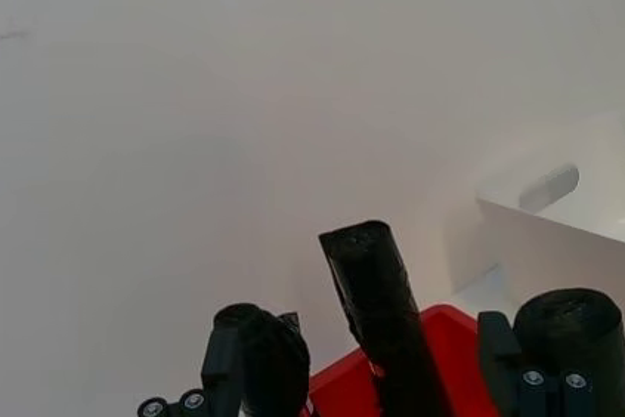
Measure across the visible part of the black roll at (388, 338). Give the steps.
Actual size ≈ 4.1 cm
Endpoints: (362, 348), (421, 328)
Size in the image = √((421 - 362)² + (348 - 328)²) = 62 px
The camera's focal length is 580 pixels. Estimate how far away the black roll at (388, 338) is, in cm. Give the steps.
Distance = focal length × actual size / size in the image = 580 × 4.1 / 62 = 38.4 cm
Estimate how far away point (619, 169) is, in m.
0.570
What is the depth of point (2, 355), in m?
0.395
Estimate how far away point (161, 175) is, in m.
0.431
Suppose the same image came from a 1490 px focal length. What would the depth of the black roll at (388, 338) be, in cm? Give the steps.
Distance = focal length × actual size / size in the image = 1490 × 4.1 / 62 = 98.5 cm
